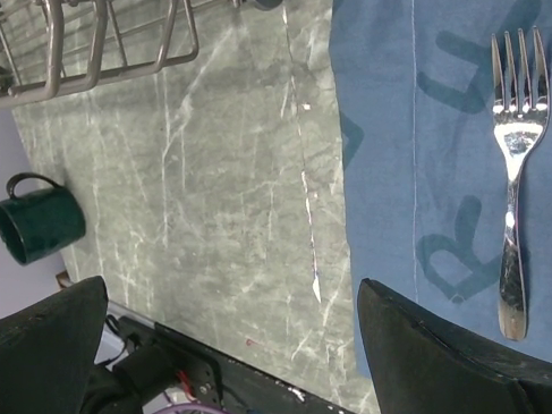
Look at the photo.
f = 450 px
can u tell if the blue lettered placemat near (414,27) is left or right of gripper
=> right
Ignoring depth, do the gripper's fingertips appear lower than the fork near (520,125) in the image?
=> yes
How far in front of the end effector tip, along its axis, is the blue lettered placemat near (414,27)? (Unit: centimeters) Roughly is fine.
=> 14 centimeters
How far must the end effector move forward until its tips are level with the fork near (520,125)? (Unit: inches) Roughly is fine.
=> 4 inches
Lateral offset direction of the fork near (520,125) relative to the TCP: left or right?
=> right
